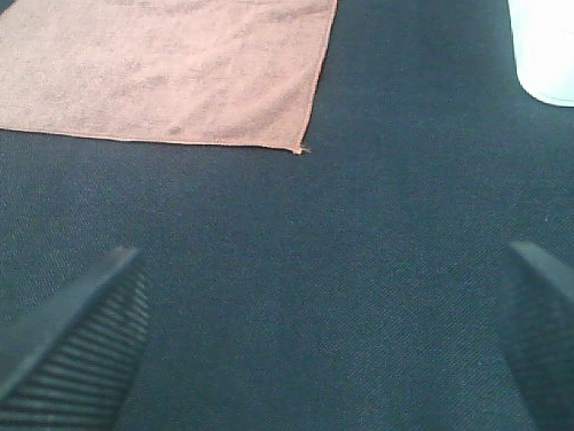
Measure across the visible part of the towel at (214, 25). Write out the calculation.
Real span ≈ 33.2 cm
Opposite edges: (4, 11), (328, 34)
Apparent span = √((328 − 4)² + (34 − 11)²) = 325 px
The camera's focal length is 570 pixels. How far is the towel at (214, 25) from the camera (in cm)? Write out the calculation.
Depth = focal length × real span ÷ apparent span = 570 × 33.2 ÷ 325 = 58.2 cm
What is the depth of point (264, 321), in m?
0.37
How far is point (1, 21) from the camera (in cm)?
57.7
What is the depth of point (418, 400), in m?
0.34
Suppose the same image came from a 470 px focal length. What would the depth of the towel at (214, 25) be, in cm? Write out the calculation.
Depth = focal length × real span ÷ apparent span = 470 × 33.2 ÷ 325 = 48.0 cm
